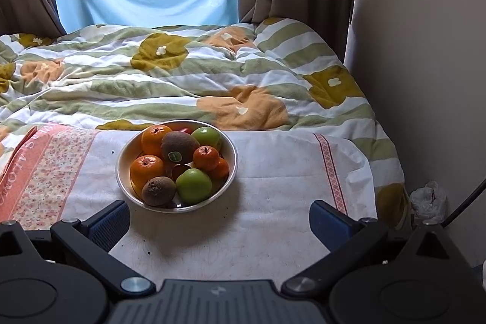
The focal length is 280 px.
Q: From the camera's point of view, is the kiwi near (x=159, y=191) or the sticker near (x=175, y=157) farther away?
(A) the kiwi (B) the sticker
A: (B) the sticker
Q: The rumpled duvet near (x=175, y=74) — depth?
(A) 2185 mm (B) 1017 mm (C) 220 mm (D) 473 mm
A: (B) 1017 mm
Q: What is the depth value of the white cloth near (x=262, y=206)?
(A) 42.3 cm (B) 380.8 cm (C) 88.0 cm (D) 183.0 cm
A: (A) 42.3 cm
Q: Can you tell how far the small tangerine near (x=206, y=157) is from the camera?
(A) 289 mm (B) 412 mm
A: (B) 412 mm
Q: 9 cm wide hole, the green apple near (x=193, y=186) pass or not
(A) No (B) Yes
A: (B) Yes
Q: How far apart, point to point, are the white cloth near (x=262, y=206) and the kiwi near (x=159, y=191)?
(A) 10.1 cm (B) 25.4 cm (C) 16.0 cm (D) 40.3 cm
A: (C) 16.0 cm
